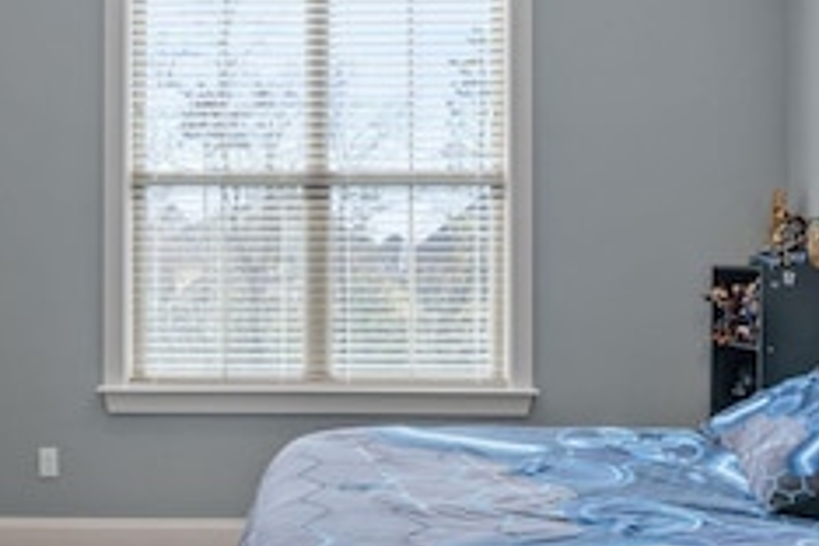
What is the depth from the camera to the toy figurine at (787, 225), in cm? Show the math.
Edges: (783, 189), (783, 259)
Real span parallel to the image plane ≈ 24.6 cm
Apparent span = 259 - 189 = 70 px
Focal length ≈ 1020 px
Depth = focal length × real span / apparent span = 1020 × 24.6 / 70 = 358.5 cm
